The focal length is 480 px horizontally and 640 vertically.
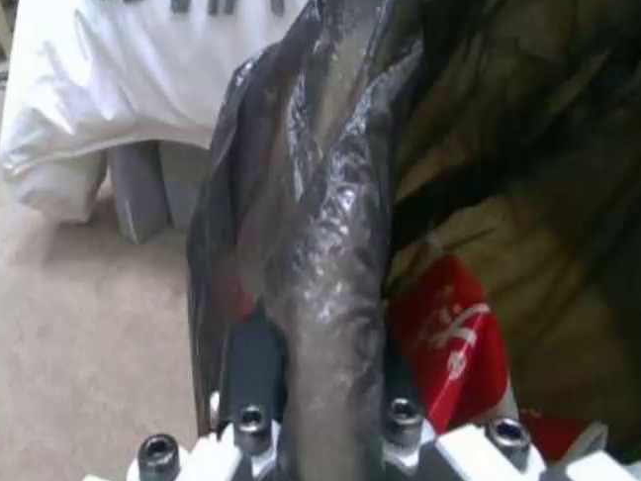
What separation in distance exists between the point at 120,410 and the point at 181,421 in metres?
0.099

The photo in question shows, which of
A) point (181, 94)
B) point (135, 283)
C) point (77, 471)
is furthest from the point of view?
point (135, 283)

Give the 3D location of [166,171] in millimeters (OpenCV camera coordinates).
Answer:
(-312, -105, 964)

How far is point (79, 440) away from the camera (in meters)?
0.649

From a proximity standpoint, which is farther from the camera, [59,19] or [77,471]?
[59,19]

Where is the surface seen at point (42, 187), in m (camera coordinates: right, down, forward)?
(-0.548, -0.080, 0.902)

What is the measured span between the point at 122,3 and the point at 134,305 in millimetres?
386

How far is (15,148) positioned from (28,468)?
45.2cm

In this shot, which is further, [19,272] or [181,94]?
[19,272]

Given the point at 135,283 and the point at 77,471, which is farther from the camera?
the point at 135,283

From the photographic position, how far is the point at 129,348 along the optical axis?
0.781 m

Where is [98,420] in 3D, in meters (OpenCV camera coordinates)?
(-0.330, 0.200, 0.676)

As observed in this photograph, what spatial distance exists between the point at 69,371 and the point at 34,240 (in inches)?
14.48

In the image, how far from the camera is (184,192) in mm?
977

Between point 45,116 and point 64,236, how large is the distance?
0.262m

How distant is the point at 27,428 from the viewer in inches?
25.86

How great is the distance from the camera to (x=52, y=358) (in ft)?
2.478

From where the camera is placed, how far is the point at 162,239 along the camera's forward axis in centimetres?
101.0

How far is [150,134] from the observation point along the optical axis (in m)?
0.857

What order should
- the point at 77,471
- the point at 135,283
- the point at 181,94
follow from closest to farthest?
the point at 77,471
the point at 181,94
the point at 135,283

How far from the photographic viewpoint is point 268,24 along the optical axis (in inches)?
25.63

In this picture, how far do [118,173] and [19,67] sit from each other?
218 millimetres

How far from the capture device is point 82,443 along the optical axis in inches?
25.45
